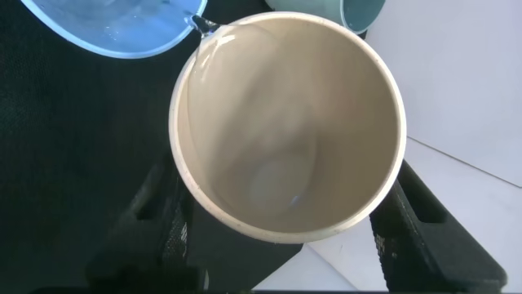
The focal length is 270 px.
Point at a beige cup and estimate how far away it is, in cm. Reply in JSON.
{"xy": [289, 145], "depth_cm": 12.7}
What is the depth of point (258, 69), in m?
0.107
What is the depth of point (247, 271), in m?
0.554
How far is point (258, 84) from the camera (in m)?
0.112
